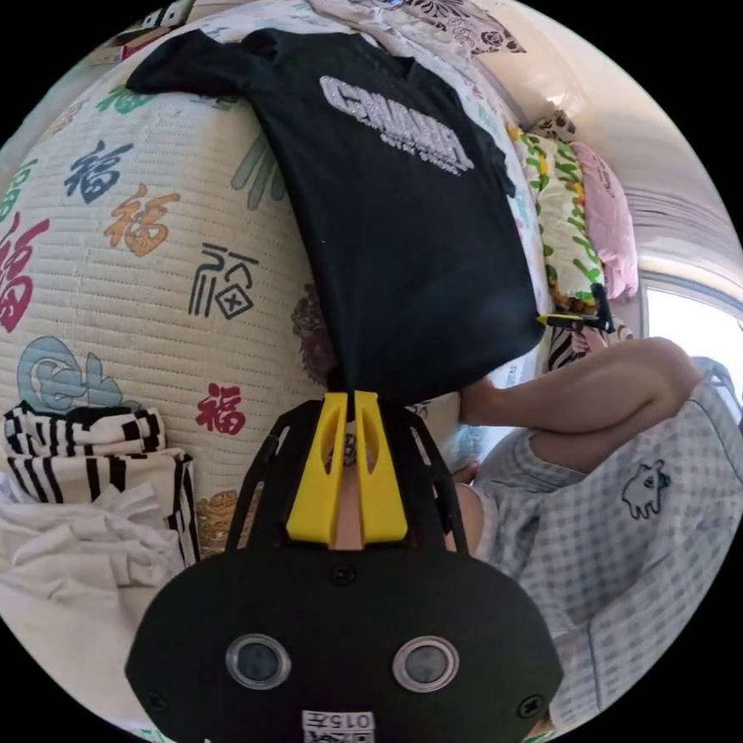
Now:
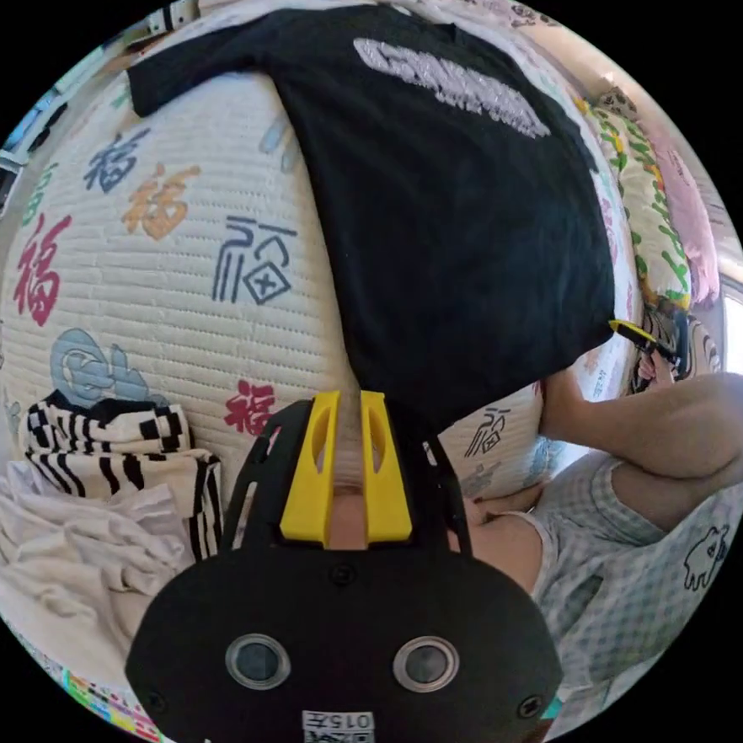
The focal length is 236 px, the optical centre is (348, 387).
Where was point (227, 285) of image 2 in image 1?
[202, 302]
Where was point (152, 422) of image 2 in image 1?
[133, 423]
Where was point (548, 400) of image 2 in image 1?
[465, 393]
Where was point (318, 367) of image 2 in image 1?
[274, 371]
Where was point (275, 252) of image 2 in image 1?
[241, 276]
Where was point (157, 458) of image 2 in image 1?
[139, 457]
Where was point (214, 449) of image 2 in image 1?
[186, 448]
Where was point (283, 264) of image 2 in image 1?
[247, 286]
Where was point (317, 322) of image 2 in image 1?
[274, 335]
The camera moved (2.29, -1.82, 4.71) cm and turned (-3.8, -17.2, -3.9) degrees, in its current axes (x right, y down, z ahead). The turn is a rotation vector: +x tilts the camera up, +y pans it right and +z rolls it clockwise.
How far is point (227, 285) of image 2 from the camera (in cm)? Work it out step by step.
Same point in image 1: (202, 302)
Lens distortion: too large to triangulate
Depth by eye ~ 15.0 cm
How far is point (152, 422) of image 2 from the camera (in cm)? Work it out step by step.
Same point in image 1: (133, 423)
Lens distortion: too large to triangulate
Depth by eye ~ 14.1 cm
